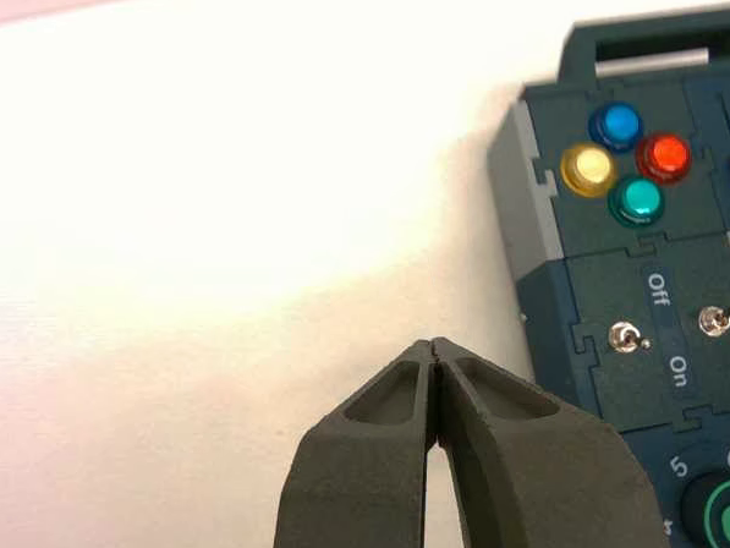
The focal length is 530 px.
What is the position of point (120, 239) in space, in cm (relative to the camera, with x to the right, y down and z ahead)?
(-17.0, -2.4, 38.0)

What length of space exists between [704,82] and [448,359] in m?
0.293

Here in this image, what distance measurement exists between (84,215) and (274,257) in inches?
5.38

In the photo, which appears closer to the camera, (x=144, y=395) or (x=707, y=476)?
(x=707, y=476)

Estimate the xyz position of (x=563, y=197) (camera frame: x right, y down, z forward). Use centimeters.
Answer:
(11.2, -4.3, 29.3)

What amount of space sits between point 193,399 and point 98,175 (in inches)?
6.84

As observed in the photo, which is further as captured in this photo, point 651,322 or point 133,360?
point 133,360

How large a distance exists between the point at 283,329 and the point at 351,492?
0.302m

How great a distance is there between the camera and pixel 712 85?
0.996 ft

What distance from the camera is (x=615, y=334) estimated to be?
0.922ft

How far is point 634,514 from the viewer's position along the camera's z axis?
0.221 ft

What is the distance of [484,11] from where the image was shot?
40.4cm

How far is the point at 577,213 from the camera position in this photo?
292mm

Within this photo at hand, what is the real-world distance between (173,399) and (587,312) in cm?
26.9

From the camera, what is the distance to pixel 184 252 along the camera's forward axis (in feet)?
1.238

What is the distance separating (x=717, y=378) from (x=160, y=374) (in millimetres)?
341

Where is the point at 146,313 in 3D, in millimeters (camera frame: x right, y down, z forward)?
(-149, 27, 371)

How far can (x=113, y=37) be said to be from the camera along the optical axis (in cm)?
40.5

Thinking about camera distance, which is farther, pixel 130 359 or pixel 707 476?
pixel 130 359

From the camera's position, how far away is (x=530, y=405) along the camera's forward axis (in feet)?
0.307

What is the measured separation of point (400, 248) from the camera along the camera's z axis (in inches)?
14.77
